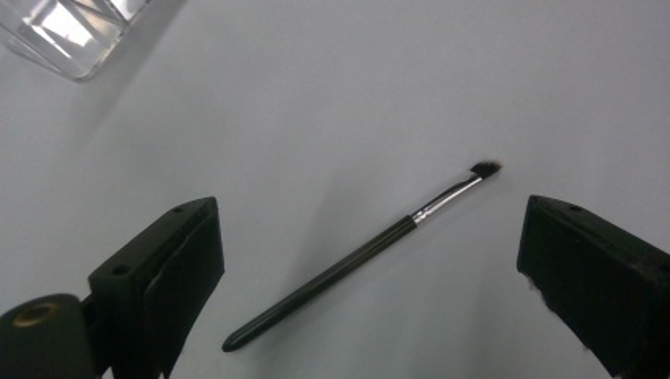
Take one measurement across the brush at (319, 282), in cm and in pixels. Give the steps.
Physical size: about 15.7 cm
Edges: (223, 349), (494, 163)
Size in pixels = sqrt((494 - 223)^2 + (349 - 163)^2) = 329 px
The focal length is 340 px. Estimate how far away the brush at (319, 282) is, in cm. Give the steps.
Distance = focal length * physical size / size in pixels = 340 * 15.7 / 329 = 16.2 cm
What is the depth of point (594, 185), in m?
0.173
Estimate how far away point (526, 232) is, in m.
0.090
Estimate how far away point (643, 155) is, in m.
0.177
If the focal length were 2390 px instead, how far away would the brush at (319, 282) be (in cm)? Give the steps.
Distance = focal length * physical size / size in pixels = 2390 * 15.7 / 329 = 114.1 cm
